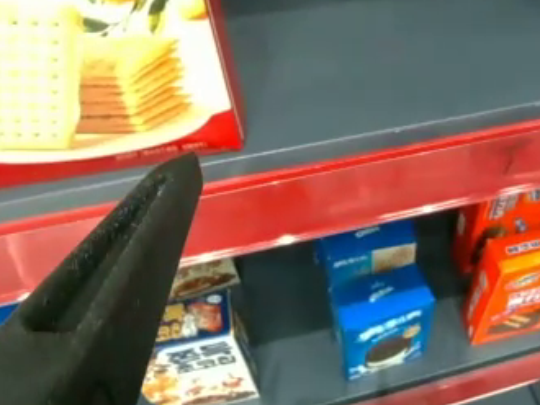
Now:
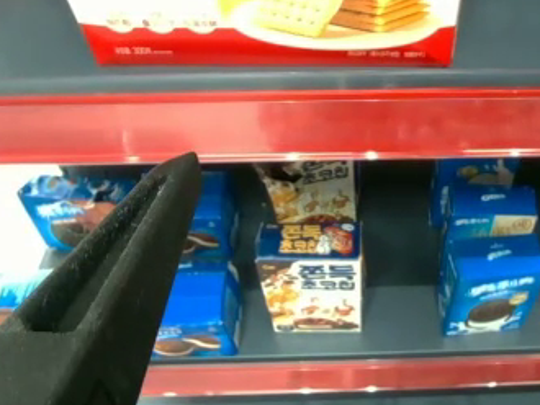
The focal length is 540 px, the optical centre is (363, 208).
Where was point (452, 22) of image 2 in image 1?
[226, 105]
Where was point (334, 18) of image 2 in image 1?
[80, 127]
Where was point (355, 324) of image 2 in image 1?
[251, 391]
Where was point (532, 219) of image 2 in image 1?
[411, 247]
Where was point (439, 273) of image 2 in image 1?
[330, 318]
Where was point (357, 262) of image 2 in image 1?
[229, 336]
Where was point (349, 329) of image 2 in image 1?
[246, 397]
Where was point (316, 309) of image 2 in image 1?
[202, 388]
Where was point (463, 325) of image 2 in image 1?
[364, 368]
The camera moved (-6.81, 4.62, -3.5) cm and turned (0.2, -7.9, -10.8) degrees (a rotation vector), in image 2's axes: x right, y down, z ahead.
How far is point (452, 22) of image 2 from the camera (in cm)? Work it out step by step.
Same point in image 1: (226, 105)
Lens distortion: small
Corrected for the turn = (226, 105) rotated by (-0.2, 7.9, 10.8) degrees = (324, 93)
Shift in x = 324 - 452 = -128 px
Pixels from centre = 324 - 363 = -39 px
Depth = (focal length * move right - pixels from centre * move ahead) / shift = (540 * (-6.81) - (-39) * (-3.5)) / (-128) = (-3677.4 - 136.5) / (-128) = -3813.9 / (-128) = 29.8 cm
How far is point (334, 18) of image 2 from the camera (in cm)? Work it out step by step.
Same point in image 1: (80, 127)
Lens distortion: small
Corrected for the turn = (80, 127) rotated by (-0.2, 7.9, 10.8) degrees = (187, 92)
Shift in x = 187 - 334 = -147 px
Pixels from centre = 187 - 363 = -176 px
Depth = (focal length * move right - pixels from centre * move ahead) / shift = (540 * (-6.81) - (-176) * (-3.5)) / (-147) = (-3677.4 - 616) / (-147) = -4293.4 / (-147) = 29.2 cm
